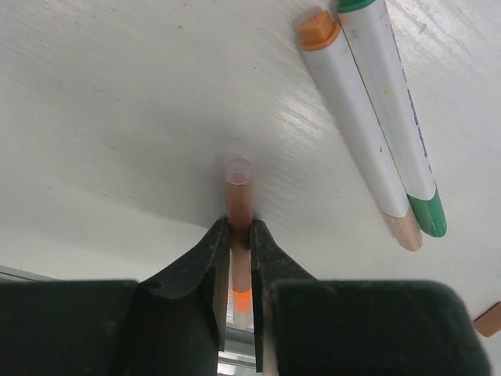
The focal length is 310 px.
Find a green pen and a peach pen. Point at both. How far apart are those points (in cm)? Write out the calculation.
Green pen: at (389, 103), depth ~ 10.6 cm
Peach pen: at (354, 117), depth ~ 11.3 cm
Offset across the image ~ 1.1 cm
Depth offset = 11.3 - 10.6 = 0.7 cm
Straight-line distance = sqrt(offset across the image**2 + depth offset**2) = sqrt(1.1**2 + 0.7**2) = 1.3 cm
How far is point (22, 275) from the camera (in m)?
0.16
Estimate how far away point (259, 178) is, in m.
0.13
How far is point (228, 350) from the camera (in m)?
0.24
